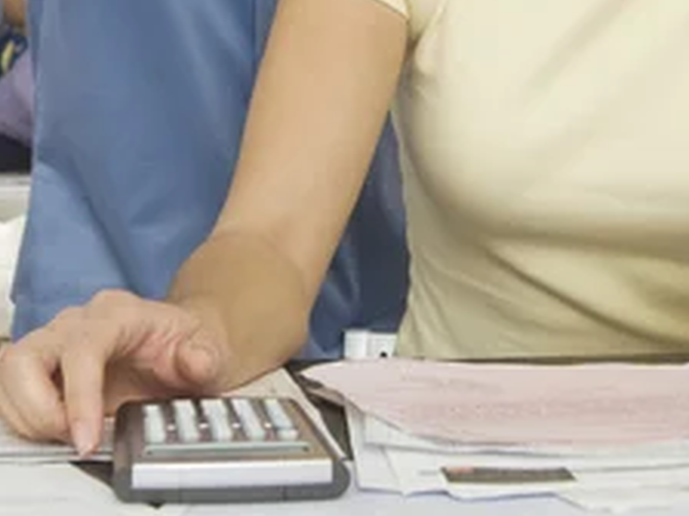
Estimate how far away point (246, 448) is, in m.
0.853
